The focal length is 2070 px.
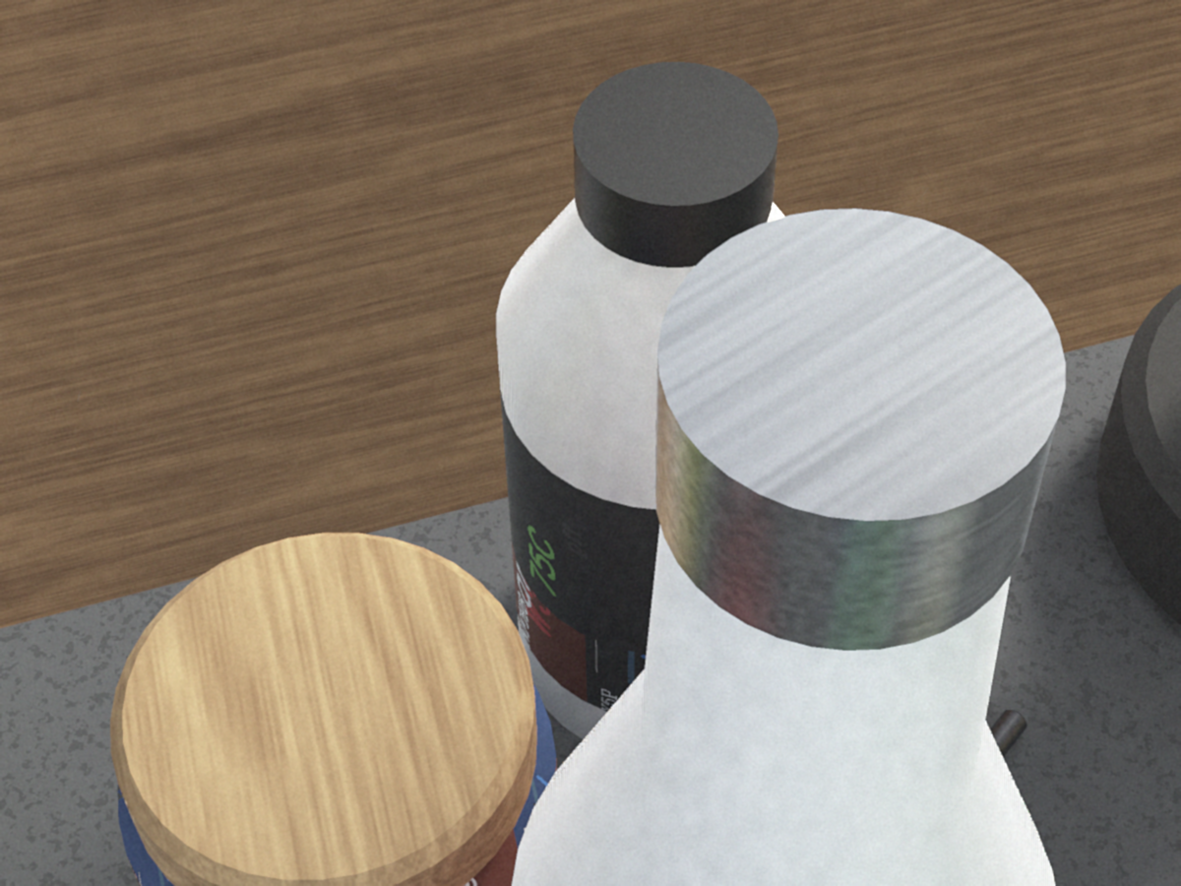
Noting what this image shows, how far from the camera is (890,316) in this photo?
15.5cm

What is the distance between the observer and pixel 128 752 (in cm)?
27.2

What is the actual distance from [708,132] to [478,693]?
89mm

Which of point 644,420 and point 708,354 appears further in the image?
point 644,420

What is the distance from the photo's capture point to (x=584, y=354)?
1.038 ft

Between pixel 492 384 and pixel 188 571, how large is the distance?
0.170m

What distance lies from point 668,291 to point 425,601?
0.197ft

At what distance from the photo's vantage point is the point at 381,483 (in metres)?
0.950

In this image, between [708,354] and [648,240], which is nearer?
[708,354]

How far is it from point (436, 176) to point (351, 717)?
554 millimetres

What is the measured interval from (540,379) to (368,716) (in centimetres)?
7.0

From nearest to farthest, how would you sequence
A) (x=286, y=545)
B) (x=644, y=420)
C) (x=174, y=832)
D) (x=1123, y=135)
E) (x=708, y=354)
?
1. (x=708, y=354)
2. (x=174, y=832)
3. (x=286, y=545)
4. (x=644, y=420)
5. (x=1123, y=135)

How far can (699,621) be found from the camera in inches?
6.52

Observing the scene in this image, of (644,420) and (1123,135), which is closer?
(644,420)

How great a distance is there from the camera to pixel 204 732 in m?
0.274

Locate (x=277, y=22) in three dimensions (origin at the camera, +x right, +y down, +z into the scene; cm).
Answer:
(-11.0, -14.8, 72.9)

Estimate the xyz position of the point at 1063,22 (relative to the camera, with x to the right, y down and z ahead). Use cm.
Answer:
(19.4, -17.3, 85.2)

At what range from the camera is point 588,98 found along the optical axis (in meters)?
0.307

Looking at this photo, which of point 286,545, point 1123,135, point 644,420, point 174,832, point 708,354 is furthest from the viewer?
point 1123,135

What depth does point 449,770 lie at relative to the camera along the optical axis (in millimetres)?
270

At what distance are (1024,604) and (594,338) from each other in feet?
0.459

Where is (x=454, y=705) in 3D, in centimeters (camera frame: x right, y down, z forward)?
(-1.8, 3.5, 27.6)

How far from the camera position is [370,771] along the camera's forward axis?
0.270 m
